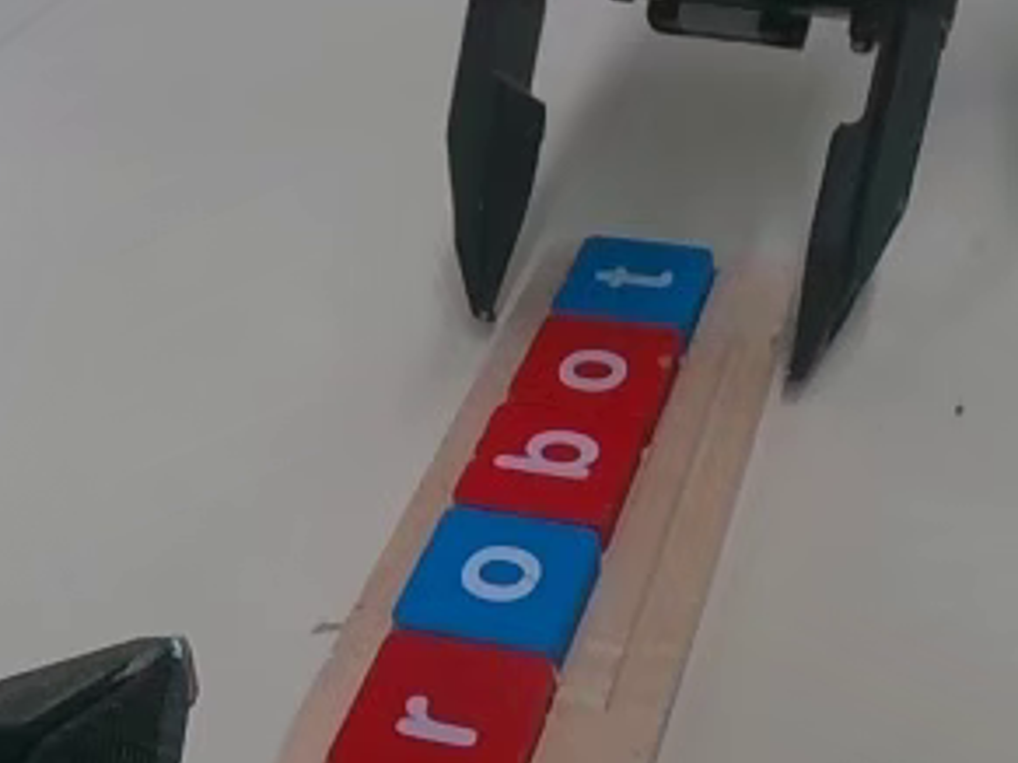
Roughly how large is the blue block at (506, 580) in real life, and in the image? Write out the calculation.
True size: about 3.2 cm
Opposite edges: (417, 561), (585, 597)
Size in the image = sqrt((585 - 417)^2 + (597 - 561)^2) = 172 px
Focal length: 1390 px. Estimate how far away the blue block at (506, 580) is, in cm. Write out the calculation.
Distance = focal length * true size / size in the image = 1390 * 3.2 / 172 = 25.9 cm
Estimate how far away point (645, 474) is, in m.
0.27
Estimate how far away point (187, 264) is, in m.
0.34
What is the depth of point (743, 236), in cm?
33.2
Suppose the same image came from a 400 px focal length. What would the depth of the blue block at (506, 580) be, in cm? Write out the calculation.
Distance = focal length * true size / size in the image = 400 * 3.2 / 172 = 7.4 cm
